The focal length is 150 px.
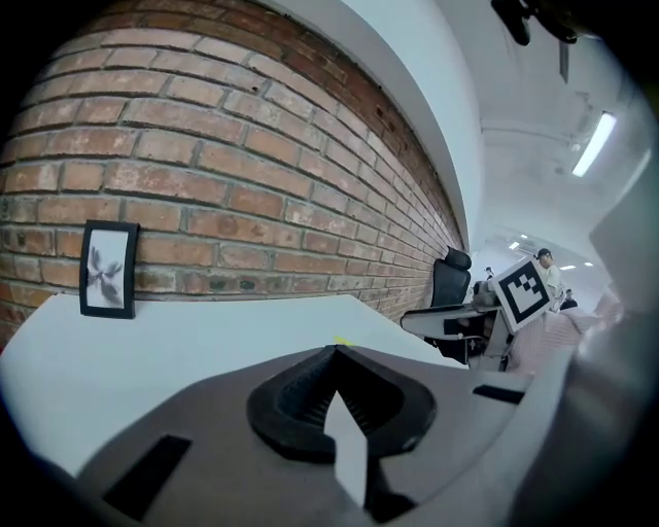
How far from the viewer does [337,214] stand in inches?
16.02

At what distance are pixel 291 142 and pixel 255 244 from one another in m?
0.229

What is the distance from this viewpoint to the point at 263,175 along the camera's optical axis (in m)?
0.263

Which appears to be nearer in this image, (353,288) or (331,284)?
(331,284)

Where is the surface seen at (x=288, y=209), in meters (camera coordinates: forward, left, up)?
(0.320, 0.092, 0.122)

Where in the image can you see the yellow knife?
[343, 341]

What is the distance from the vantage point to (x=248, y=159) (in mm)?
236

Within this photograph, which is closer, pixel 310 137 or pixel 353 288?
pixel 310 137

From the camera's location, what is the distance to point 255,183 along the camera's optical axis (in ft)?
0.856

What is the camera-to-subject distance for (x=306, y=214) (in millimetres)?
350

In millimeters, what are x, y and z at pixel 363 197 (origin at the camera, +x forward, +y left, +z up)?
(446, -100, 210)

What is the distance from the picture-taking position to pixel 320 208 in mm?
369

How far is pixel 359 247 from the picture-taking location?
1.662 ft

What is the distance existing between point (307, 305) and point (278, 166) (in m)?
0.329

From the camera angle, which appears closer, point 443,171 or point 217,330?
point 217,330

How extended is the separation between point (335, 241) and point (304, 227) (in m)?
0.106

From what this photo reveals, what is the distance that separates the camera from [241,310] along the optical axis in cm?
28.6

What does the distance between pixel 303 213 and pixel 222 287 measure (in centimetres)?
23.8
